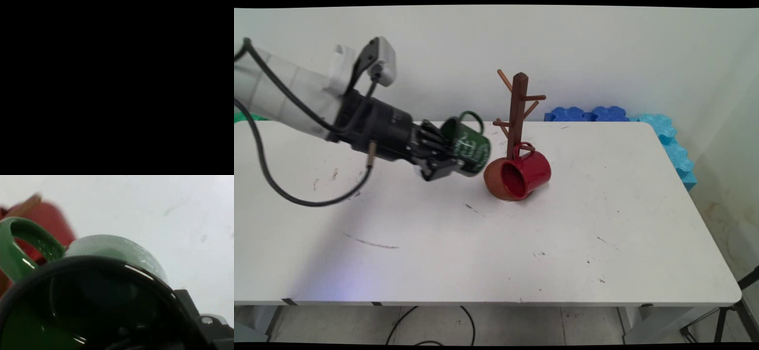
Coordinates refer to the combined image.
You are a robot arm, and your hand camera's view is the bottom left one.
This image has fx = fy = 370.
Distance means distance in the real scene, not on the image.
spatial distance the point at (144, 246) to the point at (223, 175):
20.8 cm
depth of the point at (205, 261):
54.4 cm
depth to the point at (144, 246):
55.1 cm
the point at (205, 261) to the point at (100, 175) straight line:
22.8 cm
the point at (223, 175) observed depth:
64.1 cm
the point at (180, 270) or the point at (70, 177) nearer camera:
the point at (180, 270)
